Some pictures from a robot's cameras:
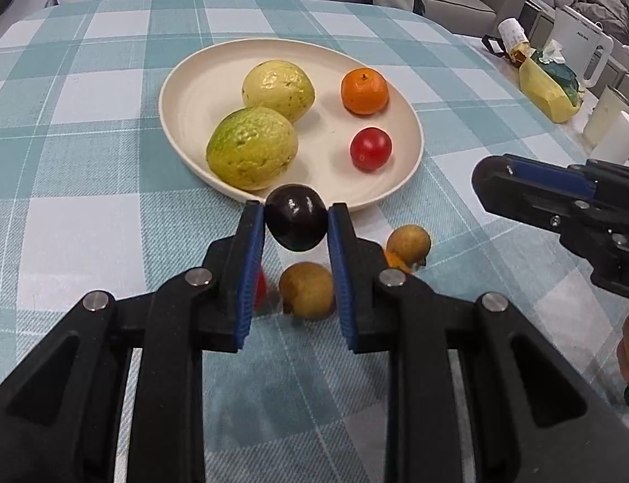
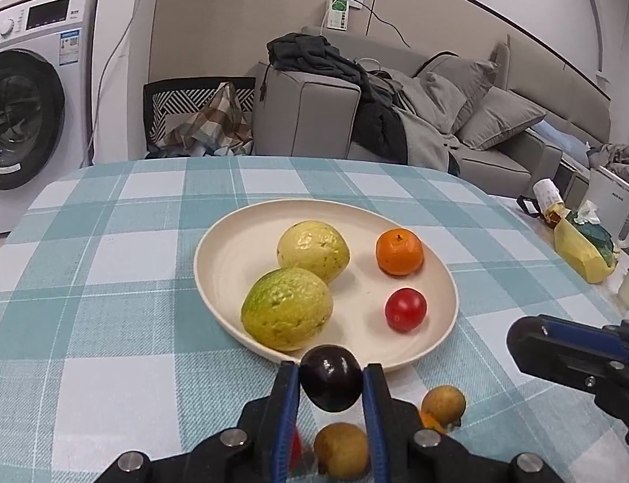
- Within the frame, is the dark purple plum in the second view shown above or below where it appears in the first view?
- Below
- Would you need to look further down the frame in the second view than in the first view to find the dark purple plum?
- Yes
